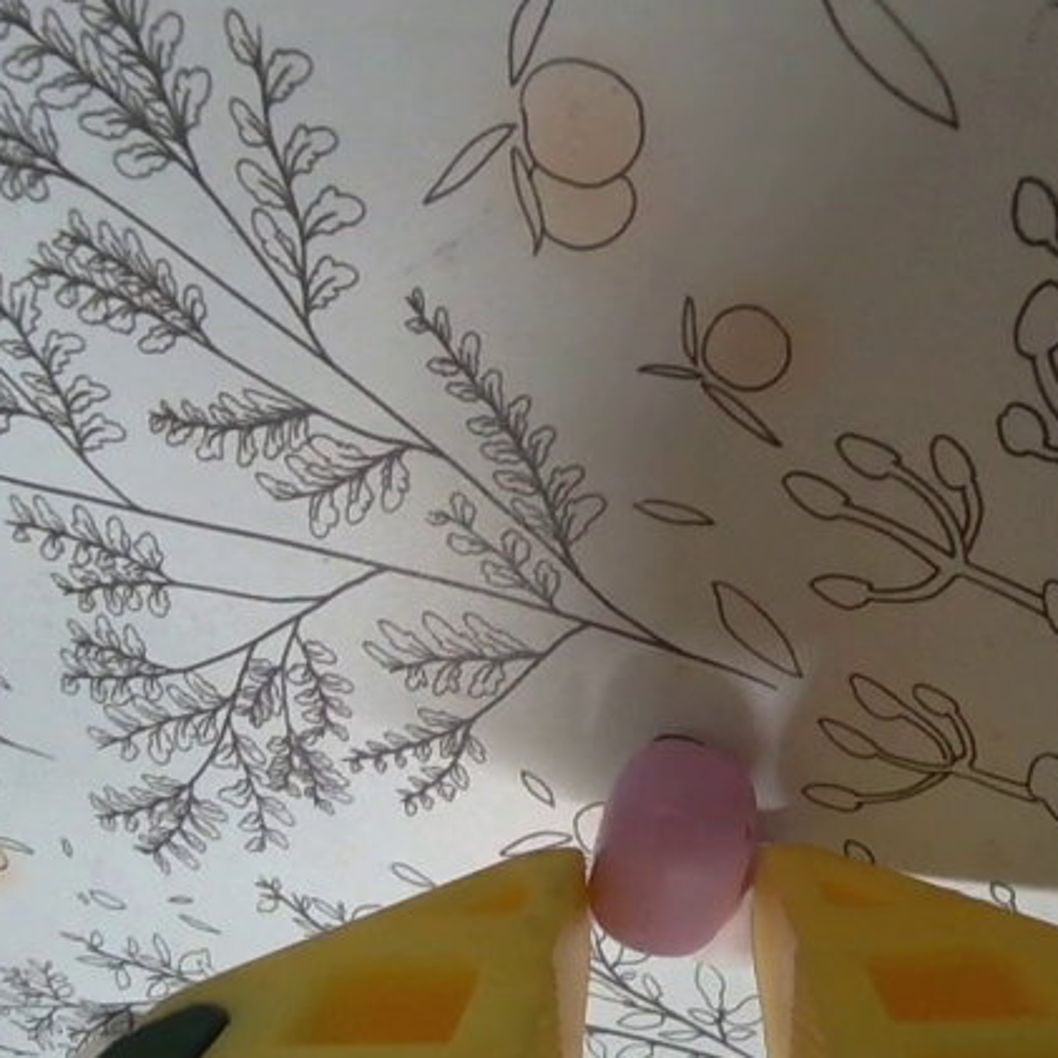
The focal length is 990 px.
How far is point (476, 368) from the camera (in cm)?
8.2
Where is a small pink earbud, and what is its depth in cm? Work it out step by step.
Location: (672, 848)
Edges: (653, 953), (699, 739)
Span in the image = √((699 − 653)² + (953 − 739)²) = 219 px
True span ≈ 2.1 cm
Depth = focal length × true span ÷ span in the image = 990 × 2.1 ÷ 219 = 9.5 cm
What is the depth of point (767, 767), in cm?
9.4
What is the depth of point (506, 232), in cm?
7.6
